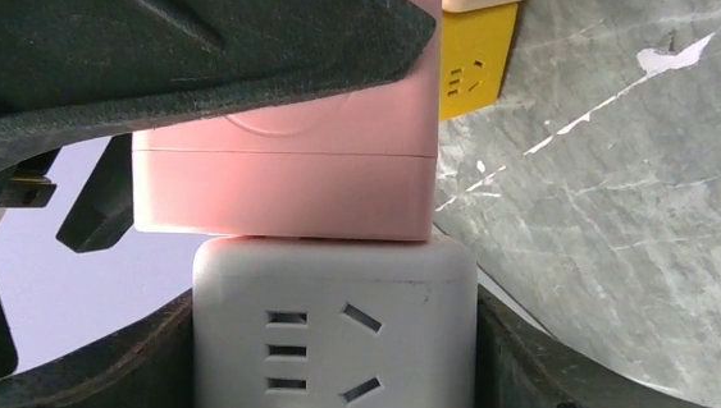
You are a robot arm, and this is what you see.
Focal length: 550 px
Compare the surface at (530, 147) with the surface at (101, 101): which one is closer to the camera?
the surface at (101, 101)
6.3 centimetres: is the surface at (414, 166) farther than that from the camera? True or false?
true
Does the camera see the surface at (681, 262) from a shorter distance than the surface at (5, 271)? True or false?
true
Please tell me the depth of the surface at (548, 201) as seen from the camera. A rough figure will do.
31 centimetres
